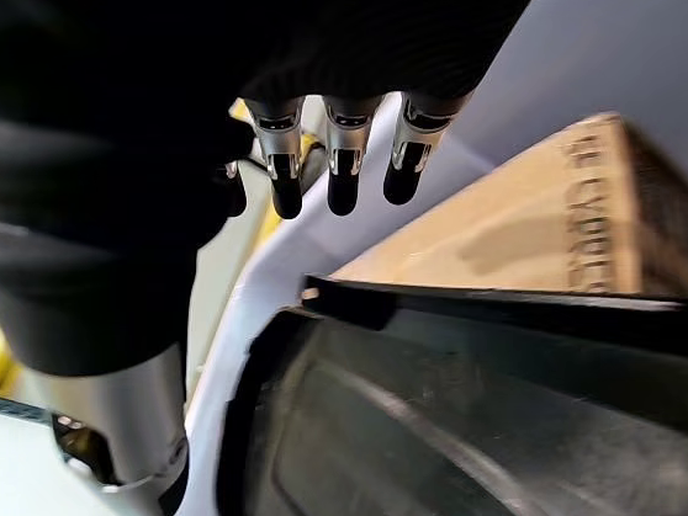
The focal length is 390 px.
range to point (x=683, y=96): 7.6 in
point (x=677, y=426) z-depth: 4.1 in
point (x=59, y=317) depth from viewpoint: 2.2 in
